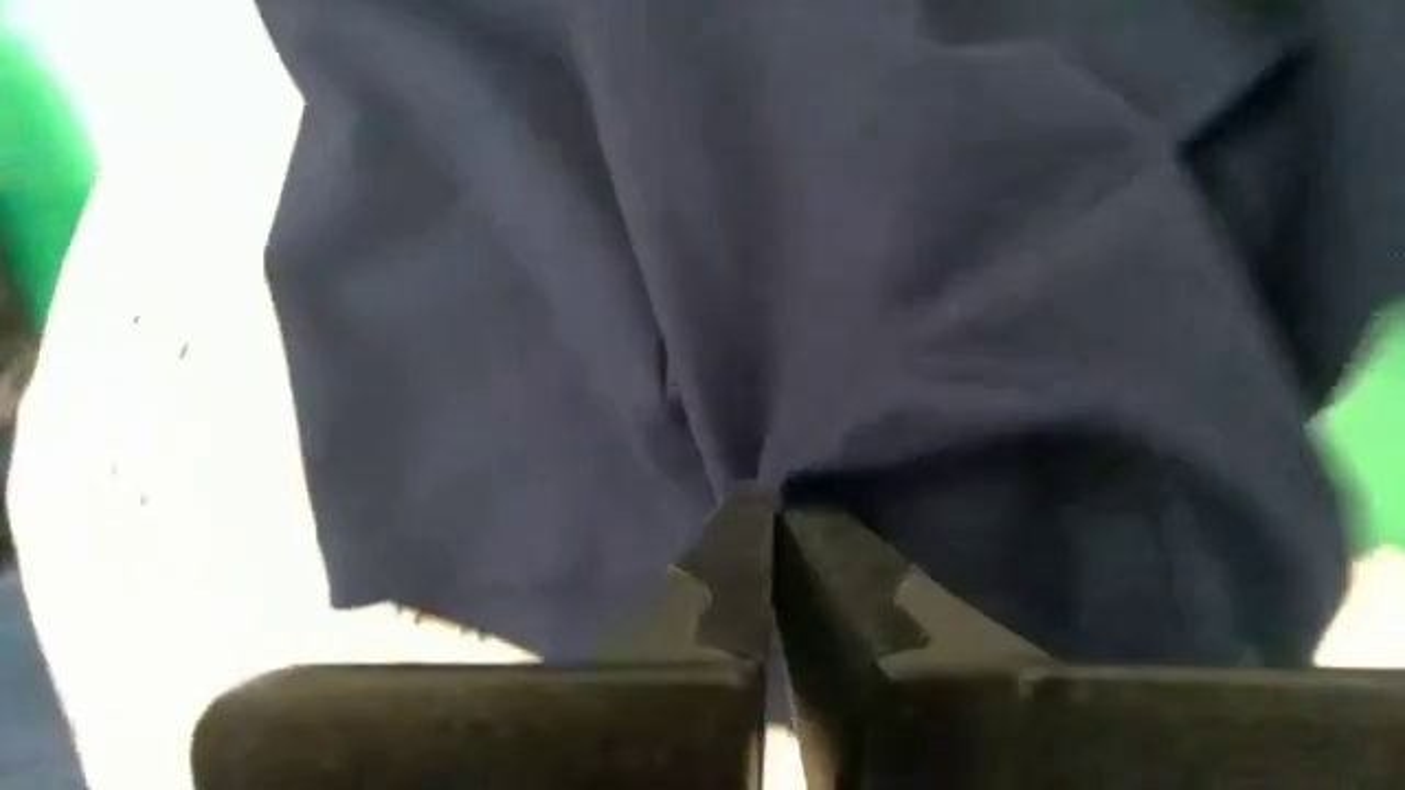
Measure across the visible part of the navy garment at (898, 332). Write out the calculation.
Actual span ≈ 18.5 cm
Edges: (284, 332), (1359, 332)
Apparent span = 1359 − 284 = 1075 px
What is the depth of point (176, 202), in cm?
15.6
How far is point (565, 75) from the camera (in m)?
0.128
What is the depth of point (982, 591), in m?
0.111
